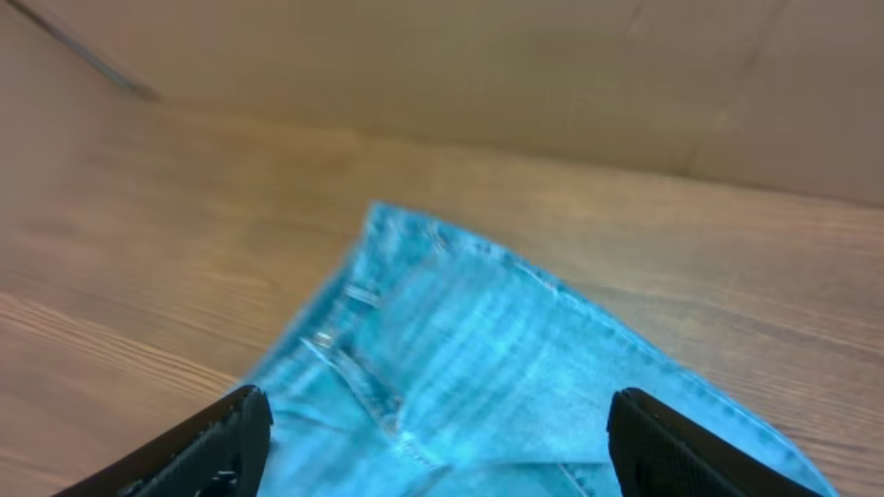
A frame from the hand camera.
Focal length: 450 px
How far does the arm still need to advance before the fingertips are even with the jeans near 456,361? 265mm
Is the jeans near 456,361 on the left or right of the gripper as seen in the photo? right
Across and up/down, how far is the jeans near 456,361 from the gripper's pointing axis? 15mm right, 200mm down
